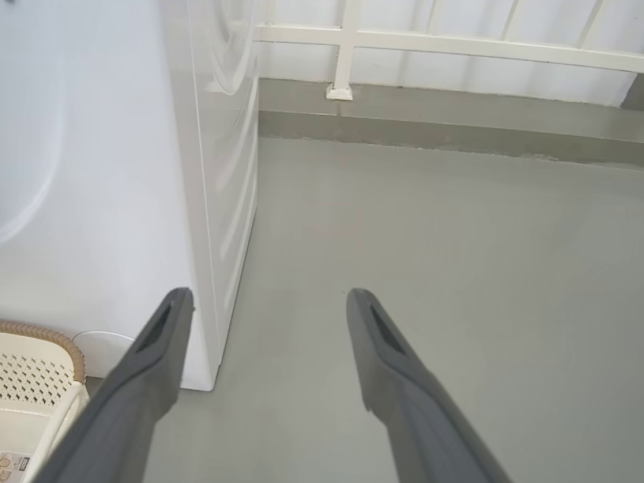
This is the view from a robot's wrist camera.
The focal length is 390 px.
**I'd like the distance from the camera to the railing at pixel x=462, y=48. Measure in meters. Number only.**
1.136

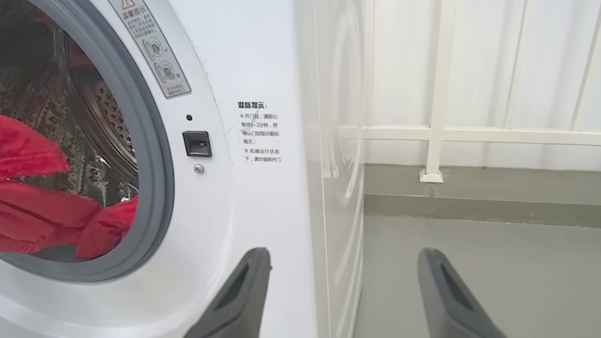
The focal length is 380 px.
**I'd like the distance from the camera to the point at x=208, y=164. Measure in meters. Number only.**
0.336

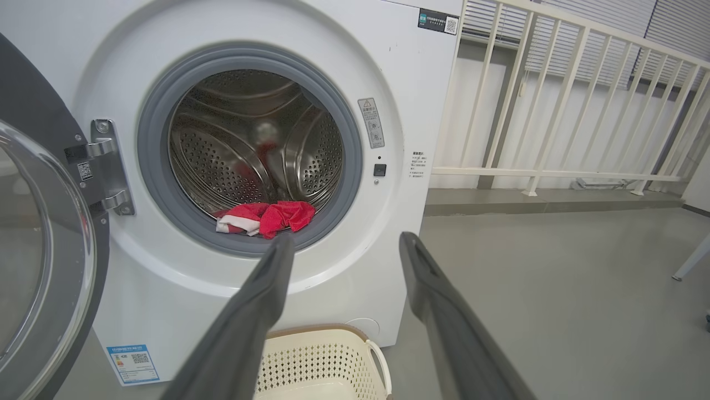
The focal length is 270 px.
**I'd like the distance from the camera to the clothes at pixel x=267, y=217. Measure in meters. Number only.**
0.526

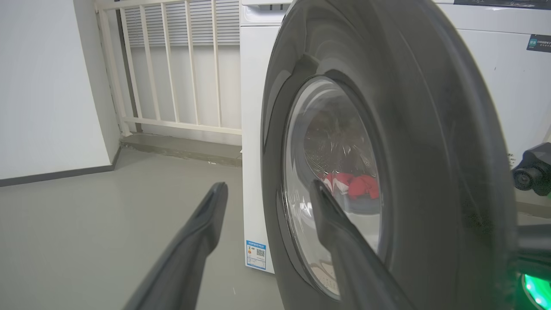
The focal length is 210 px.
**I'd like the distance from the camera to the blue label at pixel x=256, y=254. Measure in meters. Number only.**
0.676

